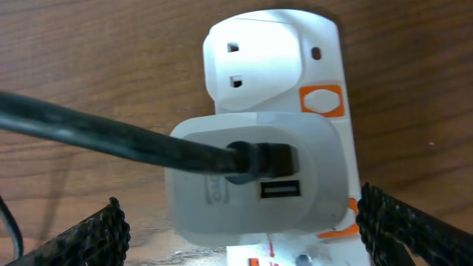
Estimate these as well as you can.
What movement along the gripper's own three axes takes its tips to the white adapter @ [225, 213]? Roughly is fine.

Left: 0cm, up: 1cm, back: 1cm

